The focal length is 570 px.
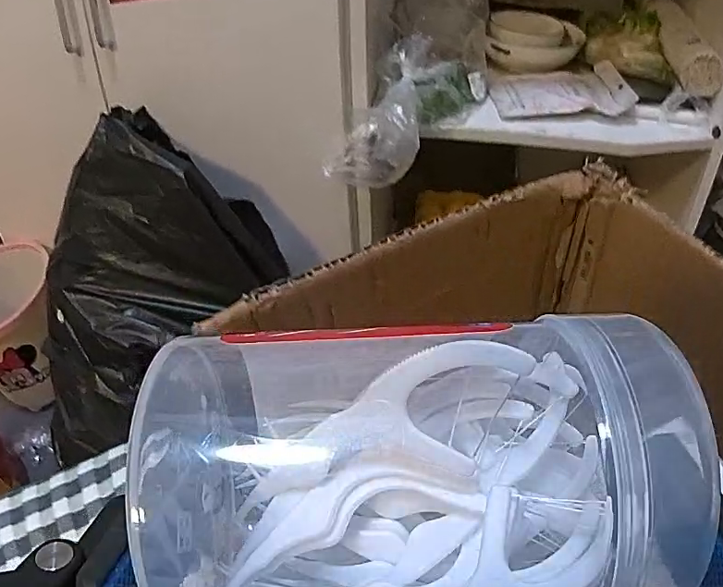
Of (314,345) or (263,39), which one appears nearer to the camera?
(314,345)

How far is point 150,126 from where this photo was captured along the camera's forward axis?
67.4cm

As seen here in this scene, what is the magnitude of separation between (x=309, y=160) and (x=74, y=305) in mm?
371

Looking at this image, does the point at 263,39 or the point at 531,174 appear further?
the point at 531,174

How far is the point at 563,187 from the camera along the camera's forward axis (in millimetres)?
272

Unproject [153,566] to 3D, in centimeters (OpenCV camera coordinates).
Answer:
(-3.3, 4.1, 7.6)

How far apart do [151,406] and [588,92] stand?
752 millimetres

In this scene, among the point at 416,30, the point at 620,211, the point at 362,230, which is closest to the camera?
the point at 620,211

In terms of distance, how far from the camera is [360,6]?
22.58 inches

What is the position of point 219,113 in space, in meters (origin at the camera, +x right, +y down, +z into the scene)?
(-0.182, -0.224, 0.679)

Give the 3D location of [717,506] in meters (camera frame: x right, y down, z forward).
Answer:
(0.056, 0.035, 0.074)

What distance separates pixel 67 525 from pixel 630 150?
27.64 inches

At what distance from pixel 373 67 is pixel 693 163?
491 mm

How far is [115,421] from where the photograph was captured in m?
0.721

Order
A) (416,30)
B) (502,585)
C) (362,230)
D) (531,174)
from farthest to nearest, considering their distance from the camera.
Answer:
(531,174), (362,230), (416,30), (502,585)

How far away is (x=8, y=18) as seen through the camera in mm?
607

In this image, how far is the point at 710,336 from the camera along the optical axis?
0.247m

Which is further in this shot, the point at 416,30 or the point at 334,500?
the point at 416,30

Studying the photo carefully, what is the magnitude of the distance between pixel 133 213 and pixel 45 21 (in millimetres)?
298

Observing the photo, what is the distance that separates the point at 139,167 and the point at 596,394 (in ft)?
2.149

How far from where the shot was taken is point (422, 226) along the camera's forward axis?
0.245 m

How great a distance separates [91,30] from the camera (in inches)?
24.15

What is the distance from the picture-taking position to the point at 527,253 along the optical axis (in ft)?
0.961
